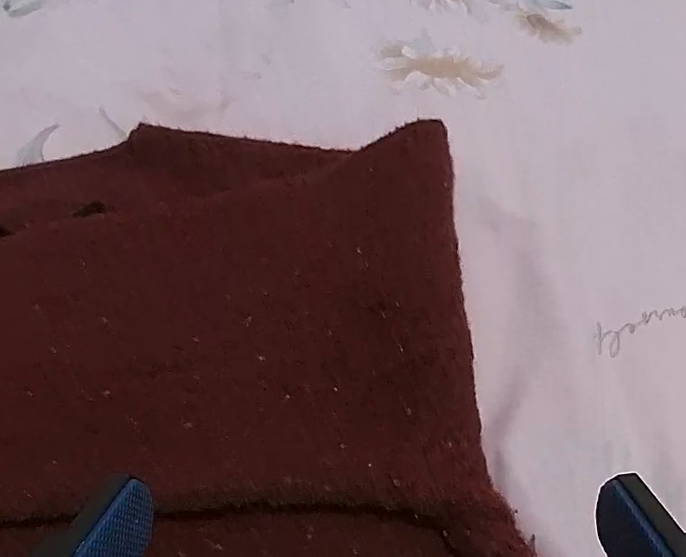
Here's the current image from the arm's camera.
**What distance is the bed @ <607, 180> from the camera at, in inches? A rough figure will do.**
11 in.

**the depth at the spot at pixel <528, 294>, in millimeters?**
The depth is 235 mm.

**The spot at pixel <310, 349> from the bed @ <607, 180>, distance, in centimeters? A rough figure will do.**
Somewhere around 20 cm.

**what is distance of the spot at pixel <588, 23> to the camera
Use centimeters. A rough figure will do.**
Somewhere near 40 cm.

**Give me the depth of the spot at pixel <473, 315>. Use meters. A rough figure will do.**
Its depth is about 0.23 m.

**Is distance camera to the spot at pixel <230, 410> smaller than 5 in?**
No

